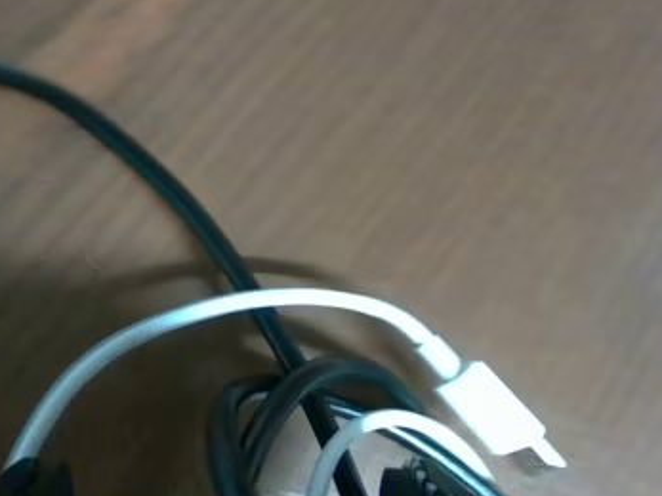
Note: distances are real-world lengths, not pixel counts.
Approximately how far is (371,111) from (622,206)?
71 millimetres

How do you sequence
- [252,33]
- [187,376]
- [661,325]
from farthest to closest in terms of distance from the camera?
[661,325], [252,33], [187,376]

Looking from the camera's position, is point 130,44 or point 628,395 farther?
point 628,395

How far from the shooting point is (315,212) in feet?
0.455

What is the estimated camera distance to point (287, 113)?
142 mm

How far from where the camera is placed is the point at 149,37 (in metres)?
0.134

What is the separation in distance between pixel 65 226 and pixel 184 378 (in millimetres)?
38

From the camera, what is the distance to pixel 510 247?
155mm

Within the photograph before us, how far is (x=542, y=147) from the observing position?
167mm

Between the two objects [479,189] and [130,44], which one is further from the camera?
[479,189]

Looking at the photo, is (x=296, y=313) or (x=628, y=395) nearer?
(x=296, y=313)

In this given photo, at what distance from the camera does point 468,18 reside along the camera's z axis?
17.0 cm

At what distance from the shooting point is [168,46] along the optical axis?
136 millimetres

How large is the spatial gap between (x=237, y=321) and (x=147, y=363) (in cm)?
2.0

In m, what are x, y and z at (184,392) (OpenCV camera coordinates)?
(-0.029, 0.028, 0.118)

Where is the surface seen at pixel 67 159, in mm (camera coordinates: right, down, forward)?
(-54, -18, 120)

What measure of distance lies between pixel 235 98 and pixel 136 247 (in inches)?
1.63

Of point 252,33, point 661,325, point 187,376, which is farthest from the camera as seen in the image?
point 661,325

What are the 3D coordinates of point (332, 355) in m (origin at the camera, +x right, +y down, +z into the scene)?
(0.000, 0.023, 0.131)

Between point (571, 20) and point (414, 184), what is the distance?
72mm

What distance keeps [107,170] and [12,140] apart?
2.0 centimetres

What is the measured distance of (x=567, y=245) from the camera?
0.531ft

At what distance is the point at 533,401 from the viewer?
0.481 feet
